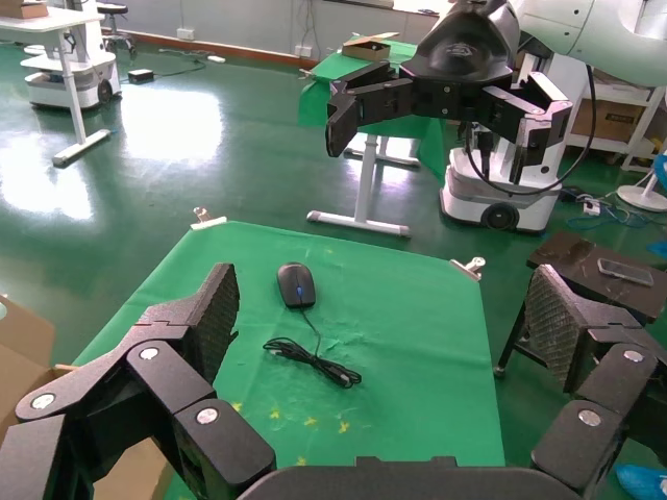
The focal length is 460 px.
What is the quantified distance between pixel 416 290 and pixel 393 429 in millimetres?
276

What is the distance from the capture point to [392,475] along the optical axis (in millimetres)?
70

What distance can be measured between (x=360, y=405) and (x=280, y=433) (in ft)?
0.34

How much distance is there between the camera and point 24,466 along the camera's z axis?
78 millimetres

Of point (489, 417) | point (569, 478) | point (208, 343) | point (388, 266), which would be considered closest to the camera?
point (569, 478)

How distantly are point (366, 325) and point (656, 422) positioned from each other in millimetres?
603

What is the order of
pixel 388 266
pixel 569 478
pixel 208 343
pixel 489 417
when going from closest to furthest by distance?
pixel 569 478 → pixel 208 343 → pixel 489 417 → pixel 388 266

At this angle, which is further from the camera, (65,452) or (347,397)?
(347,397)

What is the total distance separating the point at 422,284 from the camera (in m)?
0.78

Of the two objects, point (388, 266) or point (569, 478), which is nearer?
point (569, 478)

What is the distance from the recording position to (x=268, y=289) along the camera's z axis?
75.3cm

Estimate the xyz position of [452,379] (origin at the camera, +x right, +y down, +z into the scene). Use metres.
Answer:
(0.163, 0.177, 0.609)

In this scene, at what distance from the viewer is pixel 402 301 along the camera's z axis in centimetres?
74.2

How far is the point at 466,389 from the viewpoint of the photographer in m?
0.60

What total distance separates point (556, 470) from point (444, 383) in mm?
565

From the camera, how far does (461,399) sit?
58.4 cm

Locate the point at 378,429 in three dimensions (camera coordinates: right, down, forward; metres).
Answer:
(0.055, 0.219, 0.545)

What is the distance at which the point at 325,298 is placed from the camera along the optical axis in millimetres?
742

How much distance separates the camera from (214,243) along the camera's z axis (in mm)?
857

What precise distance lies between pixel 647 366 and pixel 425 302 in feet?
2.14

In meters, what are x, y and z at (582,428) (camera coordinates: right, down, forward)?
(0.044, 0.032, 0.078)

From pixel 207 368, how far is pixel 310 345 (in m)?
0.54

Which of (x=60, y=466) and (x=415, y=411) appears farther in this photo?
(x=415, y=411)
